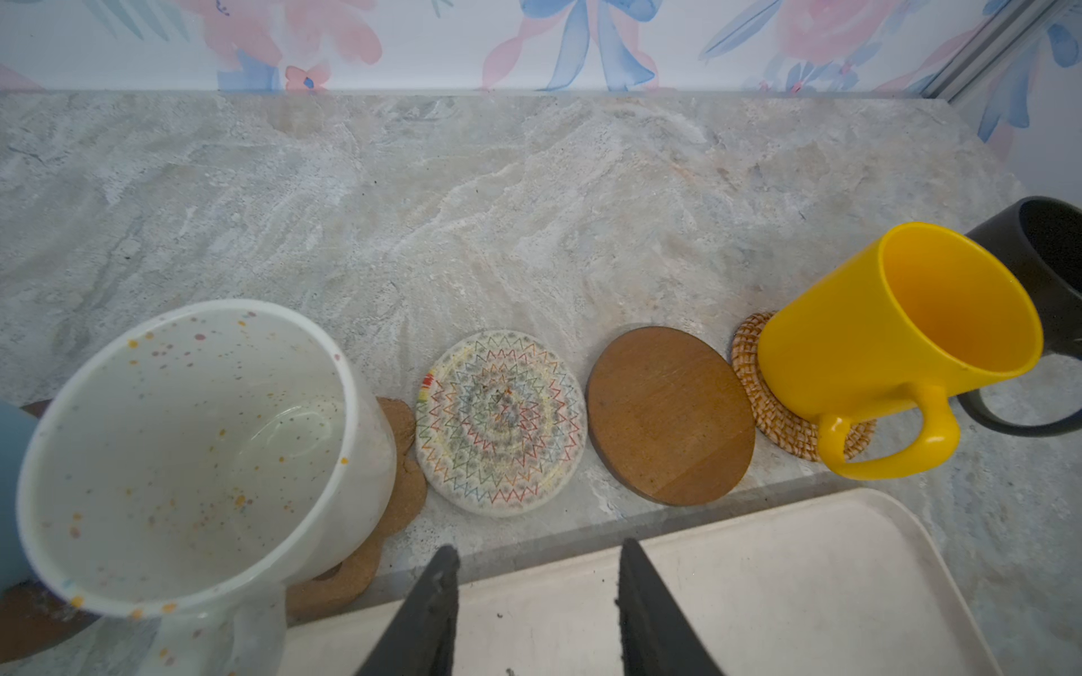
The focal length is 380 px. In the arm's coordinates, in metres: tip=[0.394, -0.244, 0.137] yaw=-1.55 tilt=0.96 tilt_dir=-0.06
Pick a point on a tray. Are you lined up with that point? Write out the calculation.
Tray: at (790, 574)
Spot straight below the gripper: (500, 565)
Offset right in the picture ≈ 0.166 m
Offset up in the picture ≈ -0.006 m
Picture right, in the arm's axes = (cos(yaw), sin(yaw)) = (cos(-1.55), sin(-1.55)) = (0.021, -1.000)
Picture up, in the arm's axes = (-sin(yaw), cos(yaw)) = (1.000, 0.021)
Move = offset right · picture right + offset up · picture up = 0.166 · (0.021, -1.000) + (-0.006) · (1.000, 0.021) = (-0.003, -0.166) m
Goal = tip + move = (0.394, -0.244) + (-0.003, -0.166) = (0.391, -0.410) m
Length of the move = √((-0.003)² + (-0.166)²) = 0.166 m
Lined up (within 0.02 m)? 0.166 ≥ 0.02, so no
